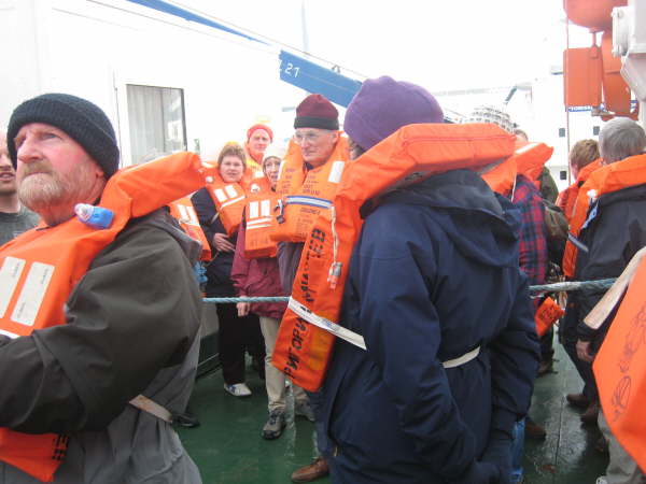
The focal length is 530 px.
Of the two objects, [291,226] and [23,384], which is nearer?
[23,384]

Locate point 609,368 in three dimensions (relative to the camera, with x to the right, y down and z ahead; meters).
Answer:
(0.60, 0.27, 1.11)

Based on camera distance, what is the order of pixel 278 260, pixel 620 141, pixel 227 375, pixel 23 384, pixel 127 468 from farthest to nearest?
pixel 227 375
pixel 278 260
pixel 620 141
pixel 127 468
pixel 23 384

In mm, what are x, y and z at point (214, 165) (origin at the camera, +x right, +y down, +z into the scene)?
(-933, -664, 4547)

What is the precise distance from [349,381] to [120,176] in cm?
90

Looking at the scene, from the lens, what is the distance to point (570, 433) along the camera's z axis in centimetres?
356

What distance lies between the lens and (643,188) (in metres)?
2.64

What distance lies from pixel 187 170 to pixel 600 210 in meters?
2.21

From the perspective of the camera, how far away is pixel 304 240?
3.04 meters

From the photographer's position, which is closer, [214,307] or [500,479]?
[500,479]

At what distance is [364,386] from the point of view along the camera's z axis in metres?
1.49

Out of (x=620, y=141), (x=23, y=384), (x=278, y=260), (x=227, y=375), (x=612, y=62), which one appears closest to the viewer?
(x=23, y=384)

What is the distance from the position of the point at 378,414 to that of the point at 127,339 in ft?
2.26

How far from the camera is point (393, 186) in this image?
4.87 ft

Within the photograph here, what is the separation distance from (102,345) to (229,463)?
239cm

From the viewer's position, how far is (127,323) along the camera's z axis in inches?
49.2

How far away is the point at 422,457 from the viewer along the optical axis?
1.39m

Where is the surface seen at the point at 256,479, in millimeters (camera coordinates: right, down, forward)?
(-393, 1407, 3127)

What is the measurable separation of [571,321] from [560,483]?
95 centimetres

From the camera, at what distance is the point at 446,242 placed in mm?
1414

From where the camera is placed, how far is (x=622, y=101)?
5.41m

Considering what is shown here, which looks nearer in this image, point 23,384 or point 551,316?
point 23,384

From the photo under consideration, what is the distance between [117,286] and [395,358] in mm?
706
